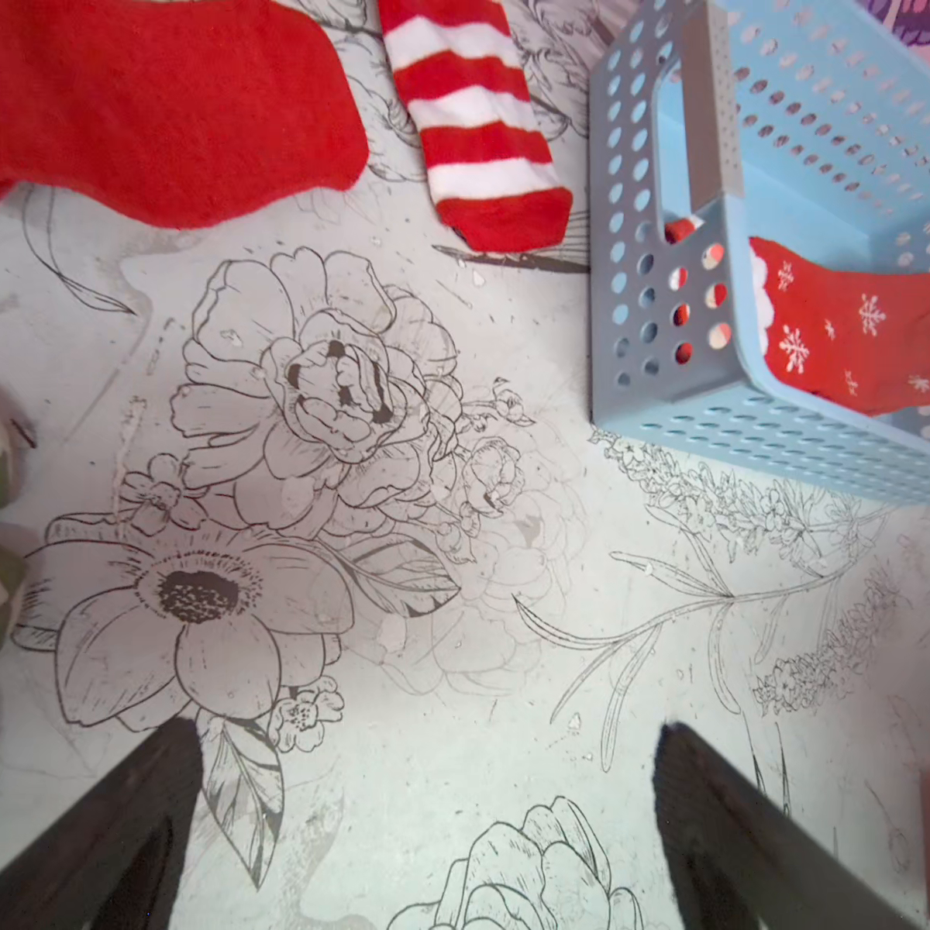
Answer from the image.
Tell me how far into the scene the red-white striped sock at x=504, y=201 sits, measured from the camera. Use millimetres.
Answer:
233 mm
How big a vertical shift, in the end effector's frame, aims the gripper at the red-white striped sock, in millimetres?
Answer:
Up by 78 mm
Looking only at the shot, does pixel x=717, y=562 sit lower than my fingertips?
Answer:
No
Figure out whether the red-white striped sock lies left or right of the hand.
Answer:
Right
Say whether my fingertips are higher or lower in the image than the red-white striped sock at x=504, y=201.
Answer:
Lower
